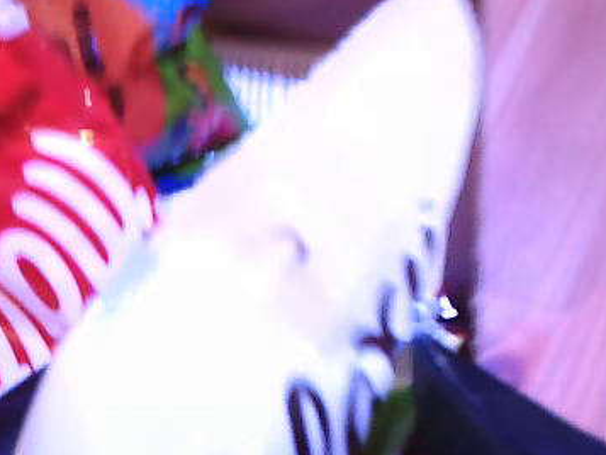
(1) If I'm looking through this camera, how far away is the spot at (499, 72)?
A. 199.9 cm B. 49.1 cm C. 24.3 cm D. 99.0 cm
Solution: C.
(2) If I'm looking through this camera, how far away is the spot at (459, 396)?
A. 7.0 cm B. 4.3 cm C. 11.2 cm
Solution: C.
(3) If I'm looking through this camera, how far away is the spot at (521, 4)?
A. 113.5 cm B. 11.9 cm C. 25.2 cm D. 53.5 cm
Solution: C.
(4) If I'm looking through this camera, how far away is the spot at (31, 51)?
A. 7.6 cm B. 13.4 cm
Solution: B.
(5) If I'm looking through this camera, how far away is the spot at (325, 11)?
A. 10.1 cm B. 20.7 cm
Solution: B.
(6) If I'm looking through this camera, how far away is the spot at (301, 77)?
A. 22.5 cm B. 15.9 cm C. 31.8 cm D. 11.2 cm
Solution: A.
